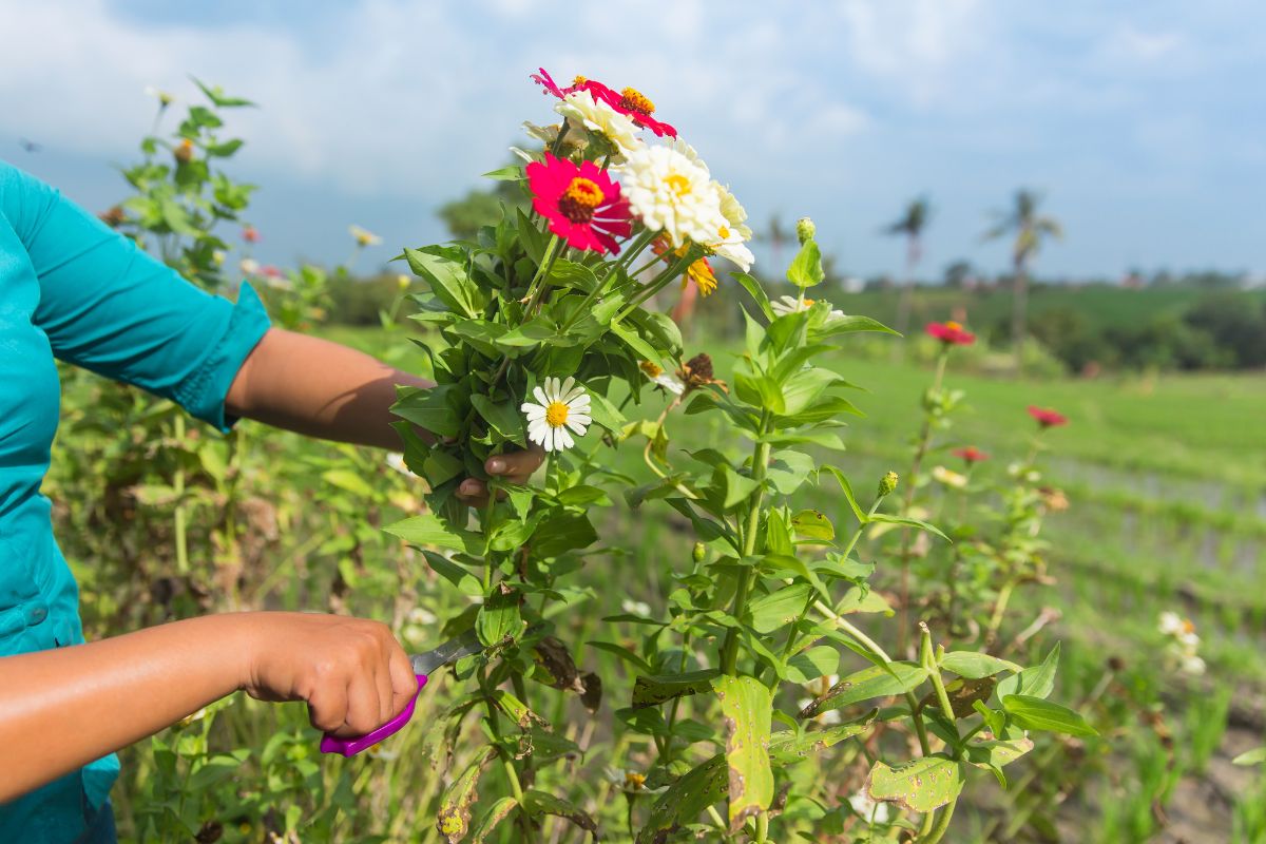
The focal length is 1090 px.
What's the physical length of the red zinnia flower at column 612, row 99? Approximately 9.5 centimeters.
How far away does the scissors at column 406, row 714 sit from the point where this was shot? Approximately 69.8 centimeters.
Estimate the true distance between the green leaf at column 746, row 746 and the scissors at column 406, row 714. Approximately 21.7 centimeters.
